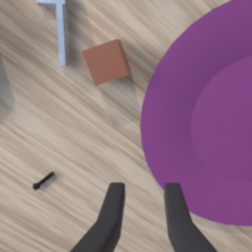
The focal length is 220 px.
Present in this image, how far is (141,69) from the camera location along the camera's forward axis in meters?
0.218

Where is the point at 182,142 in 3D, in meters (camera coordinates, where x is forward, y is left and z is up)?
(0.233, -0.059, -0.018)

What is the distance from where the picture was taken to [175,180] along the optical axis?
24.5cm

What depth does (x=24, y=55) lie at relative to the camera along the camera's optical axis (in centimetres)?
22.5

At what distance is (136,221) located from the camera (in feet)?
0.937

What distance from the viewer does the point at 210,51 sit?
195mm

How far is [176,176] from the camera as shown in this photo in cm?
24.4

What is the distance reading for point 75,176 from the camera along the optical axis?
10.61 inches

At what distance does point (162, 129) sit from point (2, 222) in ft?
0.778

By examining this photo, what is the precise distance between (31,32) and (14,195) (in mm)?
190

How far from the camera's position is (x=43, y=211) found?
292 millimetres

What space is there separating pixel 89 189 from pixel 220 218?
157mm

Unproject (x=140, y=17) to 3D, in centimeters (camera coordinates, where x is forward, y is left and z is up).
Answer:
(20.1, -1.4, 9.9)

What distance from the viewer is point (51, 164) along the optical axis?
0.266 metres

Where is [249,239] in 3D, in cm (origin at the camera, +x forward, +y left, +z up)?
(28.1, -15.9, -14.6)
